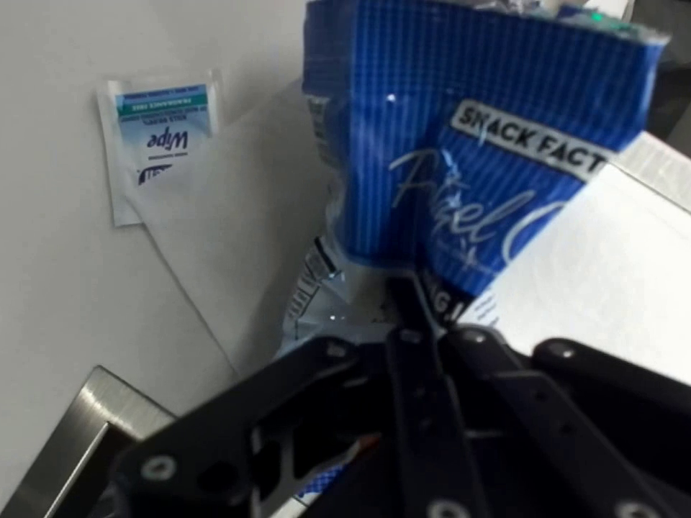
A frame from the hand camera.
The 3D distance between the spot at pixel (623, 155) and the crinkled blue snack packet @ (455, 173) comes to 0.129 metres.
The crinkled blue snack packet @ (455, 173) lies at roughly 0.124 metres from the camera.
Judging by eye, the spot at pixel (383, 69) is 0.121 metres from the camera.
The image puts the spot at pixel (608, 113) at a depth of 0.108 metres.
